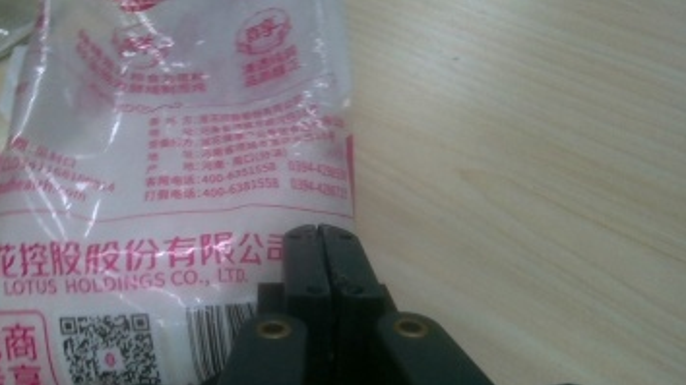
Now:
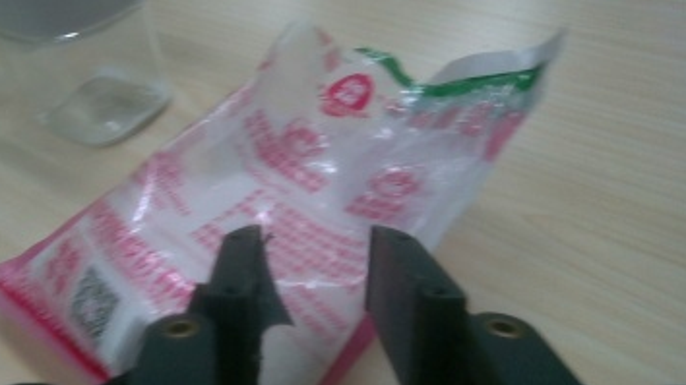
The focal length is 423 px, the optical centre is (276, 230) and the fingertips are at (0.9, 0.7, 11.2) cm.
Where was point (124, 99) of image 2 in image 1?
out of view
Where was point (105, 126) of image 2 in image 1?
out of view
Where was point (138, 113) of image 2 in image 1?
[23, 25]
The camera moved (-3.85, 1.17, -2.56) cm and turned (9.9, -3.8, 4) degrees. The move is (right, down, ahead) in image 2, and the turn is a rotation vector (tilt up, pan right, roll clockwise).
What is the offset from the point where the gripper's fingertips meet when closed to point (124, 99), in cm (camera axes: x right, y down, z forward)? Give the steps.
Same point in image 1: out of view, so can't triangulate
Depth ~ 23.9 cm
Right of the camera = (x - centre x) * depth / focal length = (124 - 276) * 23.9 / 423 = -8.6 cm
Down from the camera = (y - centre y) * depth / focal length = (99 - 230) * 23.9 / 423 = -7.4 cm
From the fingertips = (right, down, depth) - fingertips = (-8.6, -7.4, 23.9) - (0.9, 0.7, 11.2) = (-9.5, -8.1, 12.7) cm
Between the fingers? no
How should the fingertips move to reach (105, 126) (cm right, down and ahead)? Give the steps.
Same point in image 1: out of view, so can't triangulate
Depth ~ 24.0 cm
Right of the camera = (x - centre x) * depth / focal length = (105 - 276) * 24.0 / 423 = -9.7 cm
Down from the camera = (y - centre y) * depth / focal length = (126 - 230) * 24.0 / 423 = -5.9 cm
From the fingertips = (right, down, depth) - fingertips = (-9.7, -5.9, 24.0) - (0.9, 0.7, 11.2) = (-10.6, -6.6, 12.8) cm
Between the fingers? no
